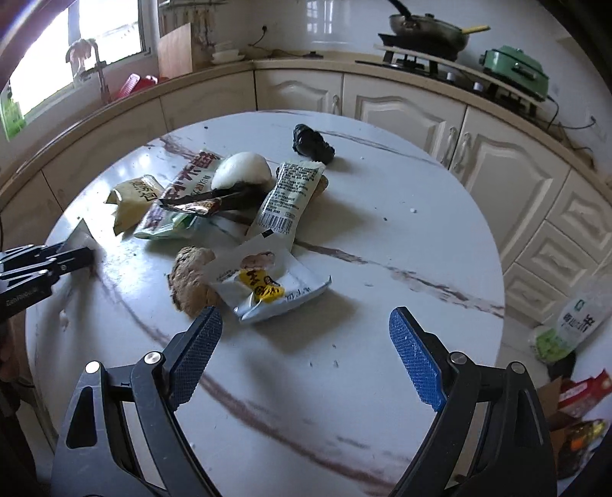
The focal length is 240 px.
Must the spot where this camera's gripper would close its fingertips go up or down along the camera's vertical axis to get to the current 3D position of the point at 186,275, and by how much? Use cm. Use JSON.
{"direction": "up", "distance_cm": 2.0}

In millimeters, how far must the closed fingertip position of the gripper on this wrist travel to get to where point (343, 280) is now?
31

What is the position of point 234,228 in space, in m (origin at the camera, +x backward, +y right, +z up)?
(-0.177, -0.054, 0.013)

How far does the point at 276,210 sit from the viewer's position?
6.37 inches

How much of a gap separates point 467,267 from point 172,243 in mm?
229

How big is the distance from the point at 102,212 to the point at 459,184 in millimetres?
425

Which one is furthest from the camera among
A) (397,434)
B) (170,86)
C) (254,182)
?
(170,86)

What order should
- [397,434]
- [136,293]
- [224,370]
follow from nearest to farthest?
1. [397,434]
2. [224,370]
3. [136,293]

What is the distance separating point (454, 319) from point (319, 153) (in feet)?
0.648

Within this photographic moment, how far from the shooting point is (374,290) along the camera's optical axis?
0.453 feet

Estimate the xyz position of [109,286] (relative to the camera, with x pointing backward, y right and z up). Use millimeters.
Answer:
(-138, -154, -32)

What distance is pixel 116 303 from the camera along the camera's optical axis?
0.128 m

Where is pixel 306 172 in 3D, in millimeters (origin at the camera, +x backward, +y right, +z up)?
(-172, 2, 55)

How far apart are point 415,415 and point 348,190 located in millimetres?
183

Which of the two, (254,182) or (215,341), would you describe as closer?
(215,341)

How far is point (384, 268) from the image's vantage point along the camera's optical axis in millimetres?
150

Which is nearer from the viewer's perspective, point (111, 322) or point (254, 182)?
point (111, 322)

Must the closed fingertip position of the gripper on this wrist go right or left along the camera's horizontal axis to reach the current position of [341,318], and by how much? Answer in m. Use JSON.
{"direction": "right", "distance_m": 0.020}

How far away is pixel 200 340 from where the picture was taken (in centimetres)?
8.5

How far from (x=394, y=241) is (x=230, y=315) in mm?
123

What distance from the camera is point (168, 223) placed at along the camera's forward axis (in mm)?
162

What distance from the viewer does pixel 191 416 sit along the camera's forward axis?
0.282 feet

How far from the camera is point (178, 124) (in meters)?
0.625

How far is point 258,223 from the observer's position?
0.164 meters

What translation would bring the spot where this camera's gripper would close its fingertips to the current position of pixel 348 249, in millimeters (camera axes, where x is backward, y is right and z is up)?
(-32, 30, 35)

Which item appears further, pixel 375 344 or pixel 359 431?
pixel 375 344

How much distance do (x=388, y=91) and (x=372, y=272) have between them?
2.181ft
